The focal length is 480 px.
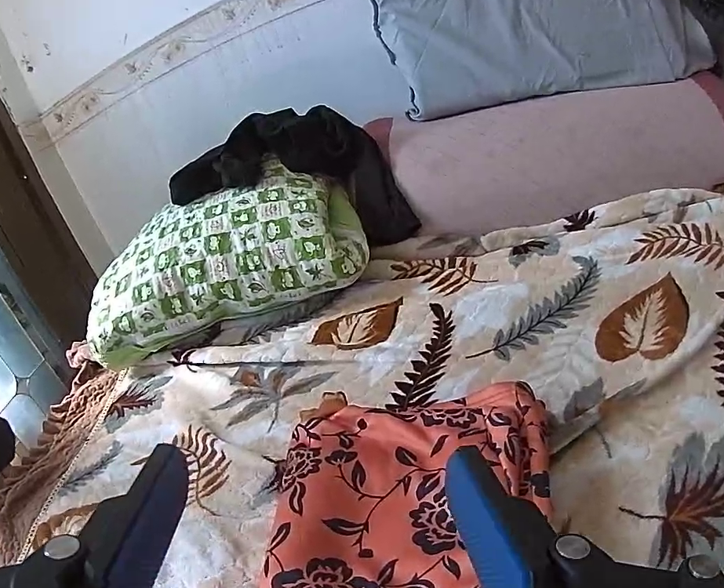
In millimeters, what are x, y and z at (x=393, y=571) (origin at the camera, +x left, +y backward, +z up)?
(-28, -314, -203)

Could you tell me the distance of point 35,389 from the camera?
1005 mm

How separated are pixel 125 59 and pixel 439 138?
810mm

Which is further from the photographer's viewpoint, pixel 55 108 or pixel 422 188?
pixel 55 108

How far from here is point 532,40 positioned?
2.466 ft

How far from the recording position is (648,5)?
670 millimetres

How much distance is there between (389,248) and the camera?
0.808 m

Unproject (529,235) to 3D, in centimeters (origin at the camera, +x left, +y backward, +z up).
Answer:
(-27.5, -75.2, 9.7)

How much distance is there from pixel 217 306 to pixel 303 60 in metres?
0.591

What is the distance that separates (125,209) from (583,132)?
3.829ft

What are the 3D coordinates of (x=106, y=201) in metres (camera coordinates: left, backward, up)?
(0.730, -1.235, 0.277)

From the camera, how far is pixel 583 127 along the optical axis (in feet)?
2.371

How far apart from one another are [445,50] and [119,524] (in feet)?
2.924

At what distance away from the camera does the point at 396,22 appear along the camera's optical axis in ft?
2.614

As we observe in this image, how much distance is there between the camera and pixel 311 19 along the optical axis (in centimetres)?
91.5

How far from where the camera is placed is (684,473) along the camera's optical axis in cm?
33.4

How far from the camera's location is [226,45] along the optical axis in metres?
0.965

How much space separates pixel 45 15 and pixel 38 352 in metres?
0.931

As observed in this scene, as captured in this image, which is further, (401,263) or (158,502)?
(401,263)

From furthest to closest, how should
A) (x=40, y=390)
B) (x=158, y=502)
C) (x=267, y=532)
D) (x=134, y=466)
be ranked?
(x=40, y=390) > (x=134, y=466) > (x=267, y=532) > (x=158, y=502)

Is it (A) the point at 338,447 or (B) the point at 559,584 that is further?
(A) the point at 338,447

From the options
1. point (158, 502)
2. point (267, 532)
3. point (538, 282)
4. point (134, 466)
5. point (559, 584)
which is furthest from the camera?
point (538, 282)

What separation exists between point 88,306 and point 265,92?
2.578ft
